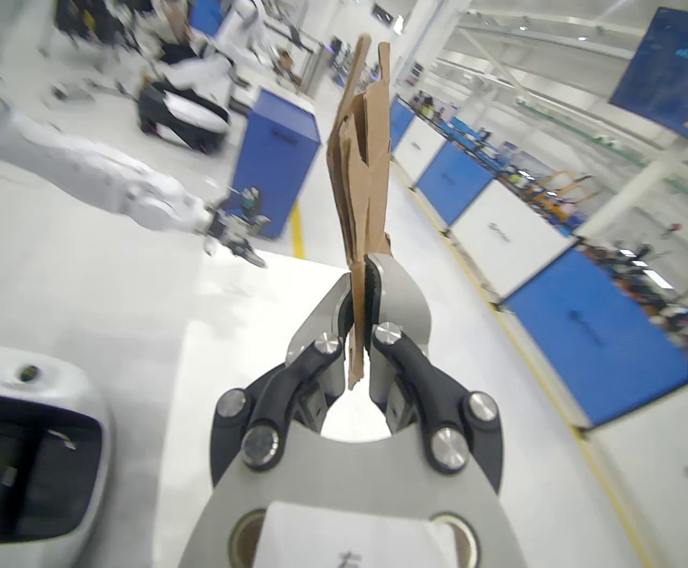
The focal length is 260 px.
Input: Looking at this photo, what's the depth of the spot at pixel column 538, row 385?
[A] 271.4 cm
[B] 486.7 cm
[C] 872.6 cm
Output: [A]
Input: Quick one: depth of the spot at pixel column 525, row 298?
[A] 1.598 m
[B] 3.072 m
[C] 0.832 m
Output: [B]
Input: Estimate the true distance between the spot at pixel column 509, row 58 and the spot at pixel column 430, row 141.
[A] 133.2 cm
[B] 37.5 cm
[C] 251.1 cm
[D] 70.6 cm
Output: [C]
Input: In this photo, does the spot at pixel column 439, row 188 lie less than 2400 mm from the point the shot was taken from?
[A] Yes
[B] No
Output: [B]
